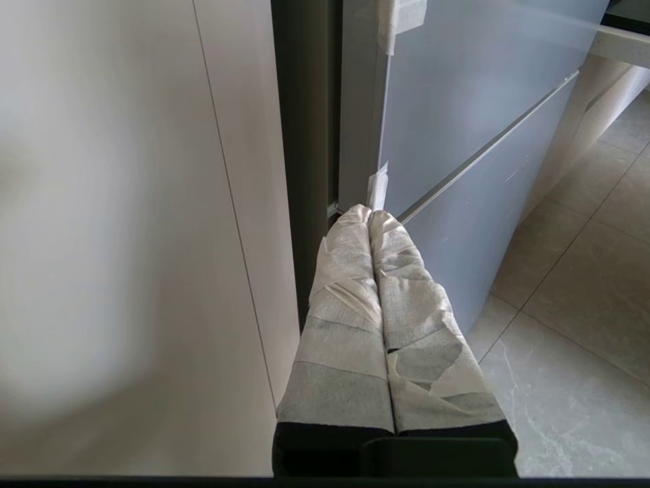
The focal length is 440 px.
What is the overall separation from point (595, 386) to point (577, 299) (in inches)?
11.79

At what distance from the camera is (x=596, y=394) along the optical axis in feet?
3.796

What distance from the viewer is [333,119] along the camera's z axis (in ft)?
1.276

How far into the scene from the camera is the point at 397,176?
1.410ft

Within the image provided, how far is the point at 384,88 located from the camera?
13.35 inches

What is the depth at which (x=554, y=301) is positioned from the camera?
137.1cm

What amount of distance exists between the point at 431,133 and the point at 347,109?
107mm

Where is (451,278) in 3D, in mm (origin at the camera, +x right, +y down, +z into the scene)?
(224, 61, 785)

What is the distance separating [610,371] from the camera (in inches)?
47.36

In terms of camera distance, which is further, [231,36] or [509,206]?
[509,206]

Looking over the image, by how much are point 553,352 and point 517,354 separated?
0.105 m

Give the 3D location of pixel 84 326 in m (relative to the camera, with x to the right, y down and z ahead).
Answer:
(-0.178, 0.061, 0.325)

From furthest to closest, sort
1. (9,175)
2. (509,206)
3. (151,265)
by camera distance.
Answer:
1. (509,206)
2. (151,265)
3. (9,175)

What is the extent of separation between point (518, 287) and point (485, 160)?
3.063 ft

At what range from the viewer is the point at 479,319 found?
4.357ft

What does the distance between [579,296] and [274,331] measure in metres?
1.201

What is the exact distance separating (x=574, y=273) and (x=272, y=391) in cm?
122.0

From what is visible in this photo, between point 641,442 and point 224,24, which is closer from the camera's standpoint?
point 224,24

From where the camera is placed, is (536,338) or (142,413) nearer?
(142,413)

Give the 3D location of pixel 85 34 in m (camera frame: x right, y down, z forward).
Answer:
(-0.128, -0.112, 0.236)

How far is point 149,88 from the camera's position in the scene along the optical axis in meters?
0.277

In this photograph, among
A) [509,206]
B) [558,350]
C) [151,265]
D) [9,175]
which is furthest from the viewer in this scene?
[558,350]

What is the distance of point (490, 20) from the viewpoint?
413mm
